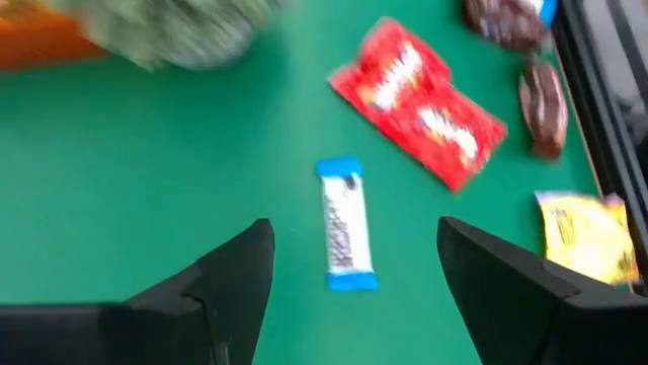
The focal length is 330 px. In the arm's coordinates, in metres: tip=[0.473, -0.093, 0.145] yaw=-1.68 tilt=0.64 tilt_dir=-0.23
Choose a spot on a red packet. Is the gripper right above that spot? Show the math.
Red packet: at (417, 101)
Going straight down, the gripper lands at: (319, 255)
Gap right in the picture ≈ 0.079 m
Gap up in the picture ≈ 0.124 m
Picture right, in the arm's axes = (cos(yaw), sin(yaw)) = (cos(-1.68), sin(-1.68)) = (-0.109, -0.994)
Picture up, in the arm's axes = (-sin(yaw), cos(yaw)) = (0.994, -0.109)
Move = gap right * picture right + gap up * picture up = 0.079 * (-0.109, -0.994) + 0.124 * (0.994, -0.109) = (0.115, -0.092) m
Target = tip + move = (0.473, -0.093) + (0.115, -0.092) = (0.588, -0.185) m
Distance to move = sqrt(0.115^2 + (-0.092)^2) = 0.147 m
Lined up (within 0.02 m)? 0.147 >= 0.02, so no
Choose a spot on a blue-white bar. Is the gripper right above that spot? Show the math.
Blue-white bar: at (342, 225)
Going straight down, the gripper lands at: (319, 255)
Gap right in the picture ≈ 0.017 m
Gap up in the picture ≈ 0.023 m
Picture right, in the arm's axes = (cos(yaw), sin(yaw)) = (cos(-1.68), sin(-1.68)) = (-0.109, -0.994)
Picture up, in the arm's axes = (-sin(yaw), cos(yaw)) = (0.994, -0.109)
Move = gap right * picture right + gap up * picture up = 0.017 * (-0.109, -0.994) + 0.023 * (0.994, -0.109) = (0.021, -0.019) m
Target = tip + move = (0.473, -0.093) + (0.021, -0.019) = (0.494, -0.112) m
Distance to move = sqrt(0.021^2 + (-0.019)^2) = 0.028 m
Lined up (within 0.02 m)? 0.028 >= 0.02, so no
